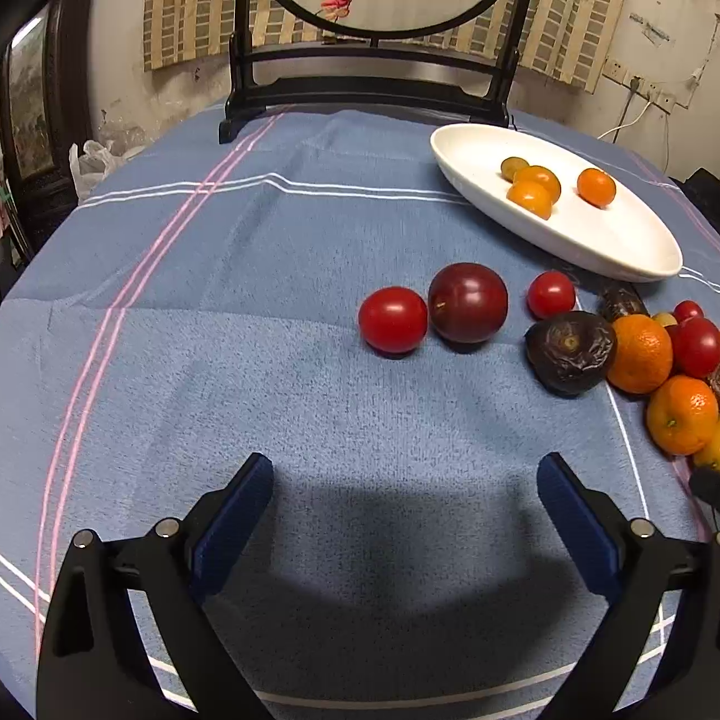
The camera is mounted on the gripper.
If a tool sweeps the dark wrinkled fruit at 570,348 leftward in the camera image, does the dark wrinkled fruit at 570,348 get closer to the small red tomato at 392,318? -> Yes
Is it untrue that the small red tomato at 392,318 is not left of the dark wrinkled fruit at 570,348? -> Yes
